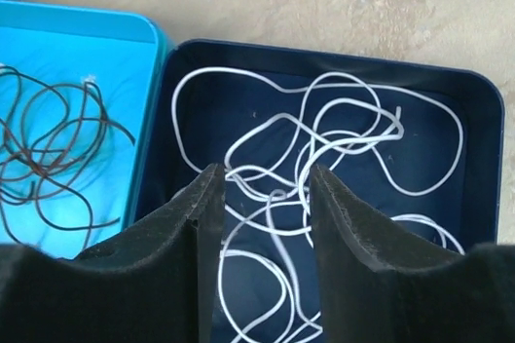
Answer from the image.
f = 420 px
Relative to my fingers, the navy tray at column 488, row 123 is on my right.
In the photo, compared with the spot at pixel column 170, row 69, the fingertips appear lower.
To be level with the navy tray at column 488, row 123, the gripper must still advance 66 millimetres.
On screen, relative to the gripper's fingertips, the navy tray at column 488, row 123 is higher.
